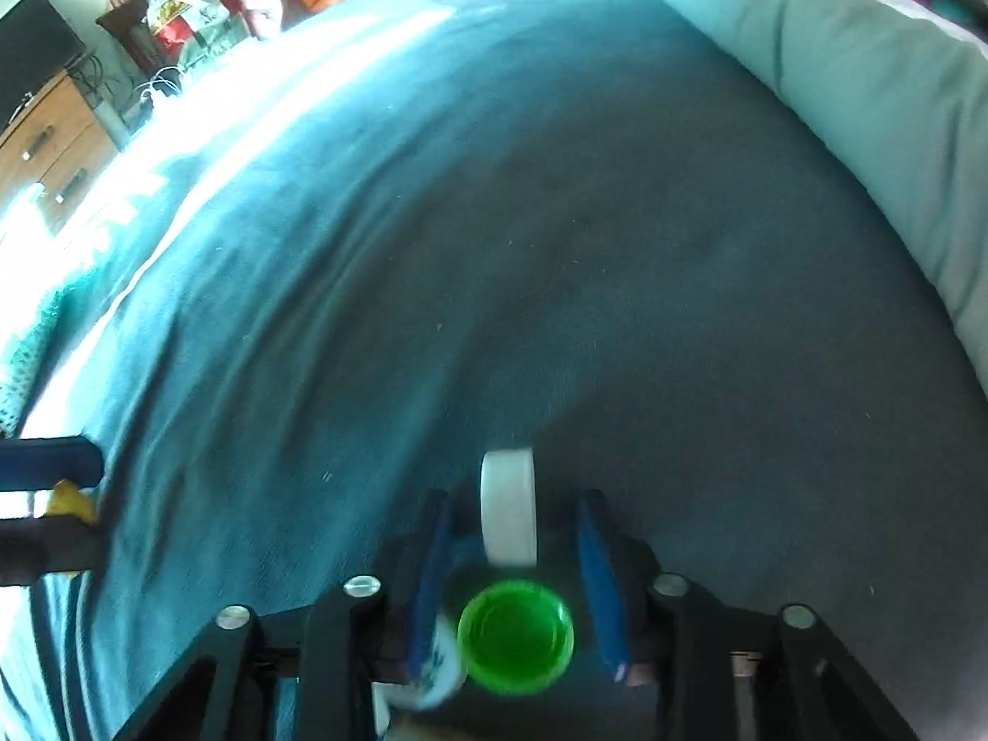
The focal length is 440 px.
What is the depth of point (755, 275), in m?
0.129
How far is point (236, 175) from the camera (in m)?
0.242
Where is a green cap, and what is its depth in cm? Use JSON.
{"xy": [514, 632], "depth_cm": 9.5}
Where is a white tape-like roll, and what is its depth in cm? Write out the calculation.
Pixel: (506, 471)
Edge pixels: (506, 450), (510, 565)
Span in the image = √((510 - 506)² + (565 - 450)²) = 115 px
True span ≈ 2.9 cm
Distance = focal length × true span / span in the image = 440 × 2.9 / 115 = 11.1 cm
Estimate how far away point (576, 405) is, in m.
0.121
